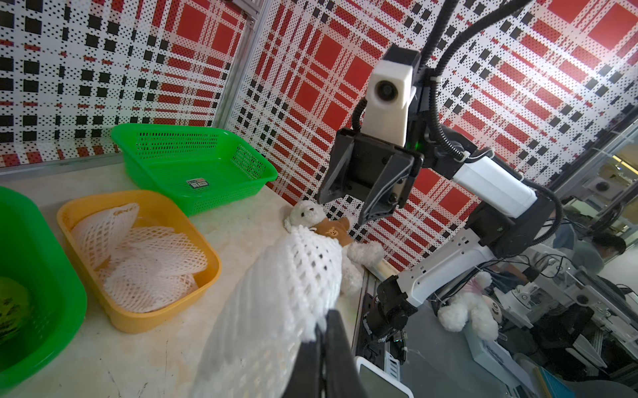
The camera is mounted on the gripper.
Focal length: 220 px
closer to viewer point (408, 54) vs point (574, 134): point (408, 54)
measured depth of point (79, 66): 0.443m
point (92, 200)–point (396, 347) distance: 0.712m
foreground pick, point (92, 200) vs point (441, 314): point (92, 200)
